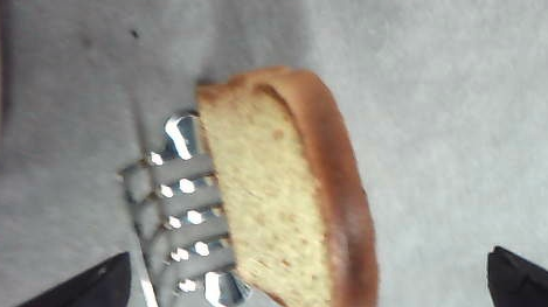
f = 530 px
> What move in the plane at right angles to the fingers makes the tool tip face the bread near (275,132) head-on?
Left by 1.4 cm, then up by 1.0 cm
